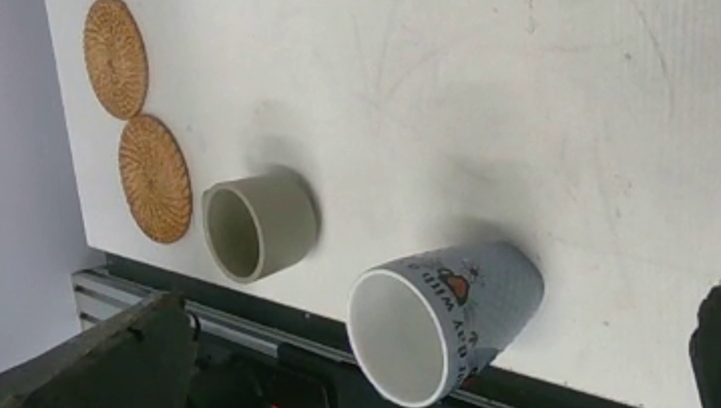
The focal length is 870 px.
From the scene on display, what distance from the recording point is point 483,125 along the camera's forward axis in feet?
1.50

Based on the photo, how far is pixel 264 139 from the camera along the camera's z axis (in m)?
0.61

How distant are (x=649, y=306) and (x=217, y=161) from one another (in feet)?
1.19

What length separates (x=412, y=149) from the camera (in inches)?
19.70

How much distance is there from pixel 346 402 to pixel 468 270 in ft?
0.75

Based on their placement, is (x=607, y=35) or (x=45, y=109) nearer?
(x=607, y=35)

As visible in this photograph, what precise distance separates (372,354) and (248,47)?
26.1 centimetres

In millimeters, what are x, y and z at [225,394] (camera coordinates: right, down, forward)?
(-100, 144, 669)

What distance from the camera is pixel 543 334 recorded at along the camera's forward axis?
457 millimetres

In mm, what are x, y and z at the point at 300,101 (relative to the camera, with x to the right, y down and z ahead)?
(-38, -66, 570)

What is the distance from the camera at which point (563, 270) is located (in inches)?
17.20

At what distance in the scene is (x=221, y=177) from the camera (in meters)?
0.66

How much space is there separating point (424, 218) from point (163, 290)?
14.21 inches

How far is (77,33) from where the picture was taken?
0.78m

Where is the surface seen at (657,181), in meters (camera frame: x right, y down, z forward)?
(0.136, -0.010, 0.385)

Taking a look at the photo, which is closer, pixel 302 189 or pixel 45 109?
pixel 302 189

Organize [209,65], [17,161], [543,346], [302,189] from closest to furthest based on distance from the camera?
[543,346], [302,189], [209,65], [17,161]

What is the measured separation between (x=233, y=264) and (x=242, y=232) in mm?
22

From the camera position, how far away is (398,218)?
1.716 ft

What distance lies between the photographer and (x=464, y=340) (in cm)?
39.2

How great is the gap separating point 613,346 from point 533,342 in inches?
2.03

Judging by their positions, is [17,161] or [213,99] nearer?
[213,99]

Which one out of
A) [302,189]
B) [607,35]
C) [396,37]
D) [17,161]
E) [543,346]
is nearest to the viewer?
[607,35]
